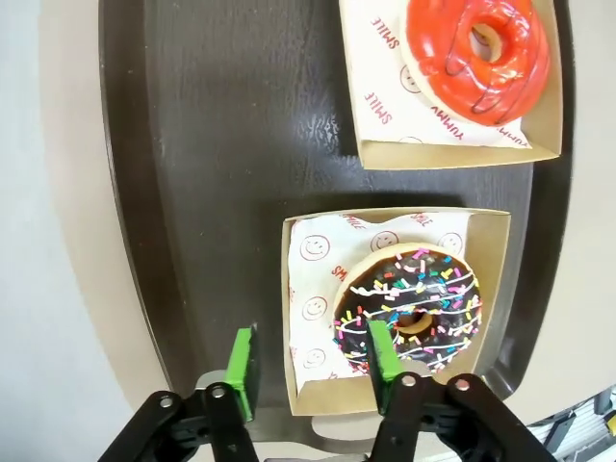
Checking pixel (312, 376) against the glossy red donut @ (476, 53), the one with less depth is the glossy red donut @ (476, 53).
Checking pixel (540, 220) against pixel (234, 72), the one with less depth is pixel (234, 72).
Checking pixel (99, 382) against pixel (199, 252), the one with less depth is pixel (199, 252).
Checking pixel (103, 189) against pixel (493, 347), the one with less depth is pixel (103, 189).
The camera depth at the dark purple sprinkled donut @ (409, 308) is 195 mm.
